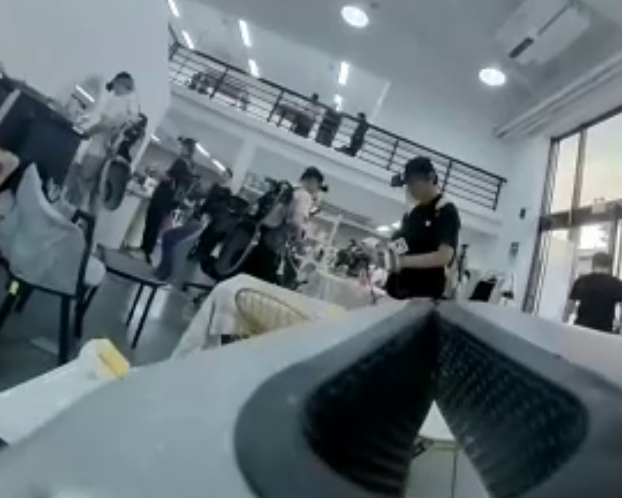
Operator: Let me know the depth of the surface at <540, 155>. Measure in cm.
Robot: 556.1
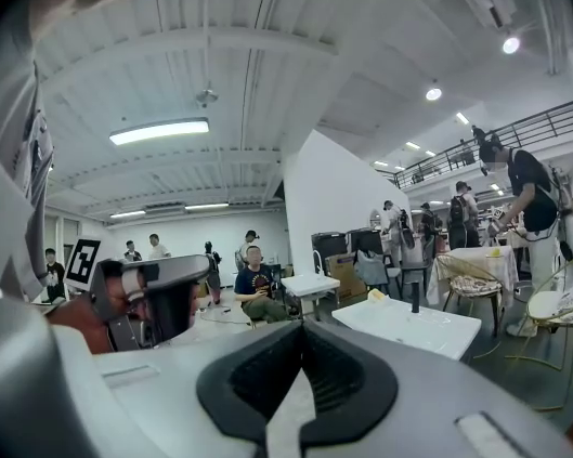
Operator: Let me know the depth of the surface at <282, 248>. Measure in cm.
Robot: 509.8
